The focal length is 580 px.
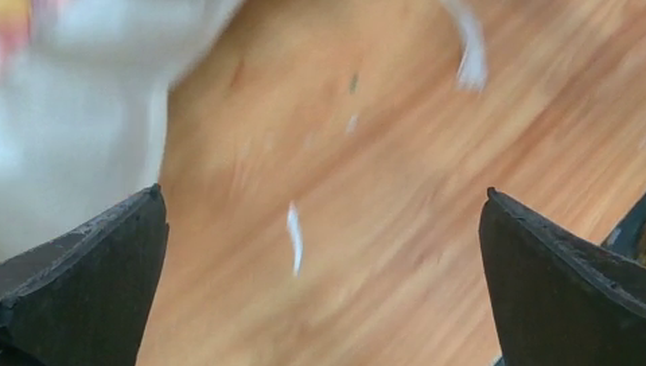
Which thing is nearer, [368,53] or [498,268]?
[498,268]

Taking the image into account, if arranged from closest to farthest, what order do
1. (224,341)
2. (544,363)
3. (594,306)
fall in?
1. (594,306)
2. (544,363)
3. (224,341)

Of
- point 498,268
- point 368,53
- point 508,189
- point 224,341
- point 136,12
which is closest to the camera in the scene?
point 498,268

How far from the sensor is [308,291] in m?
0.294

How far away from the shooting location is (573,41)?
340mm

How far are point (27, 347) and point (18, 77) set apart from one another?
134 millimetres

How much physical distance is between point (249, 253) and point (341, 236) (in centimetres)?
4.7

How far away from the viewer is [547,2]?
1.145 ft

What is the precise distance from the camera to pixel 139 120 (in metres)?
0.240

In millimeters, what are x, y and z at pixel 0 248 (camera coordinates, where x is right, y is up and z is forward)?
(-116, -23, 211)

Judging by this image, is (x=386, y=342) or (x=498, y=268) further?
(x=386, y=342)

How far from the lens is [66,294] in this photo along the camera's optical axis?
0.092m

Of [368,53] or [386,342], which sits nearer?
[386,342]

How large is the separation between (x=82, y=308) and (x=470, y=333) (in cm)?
22.7

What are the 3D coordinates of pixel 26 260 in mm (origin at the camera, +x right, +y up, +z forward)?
(-49, -13, 98)

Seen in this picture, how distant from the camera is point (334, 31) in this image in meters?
0.342

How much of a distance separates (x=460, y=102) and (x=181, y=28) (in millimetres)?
164

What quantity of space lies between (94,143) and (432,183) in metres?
0.173

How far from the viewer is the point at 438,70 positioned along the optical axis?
1.094ft

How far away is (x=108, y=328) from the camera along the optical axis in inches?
4.36

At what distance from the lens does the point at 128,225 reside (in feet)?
0.394

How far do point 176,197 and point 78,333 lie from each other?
0.216m

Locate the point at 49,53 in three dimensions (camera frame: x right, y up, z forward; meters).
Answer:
(-0.092, 0.044, 0.193)
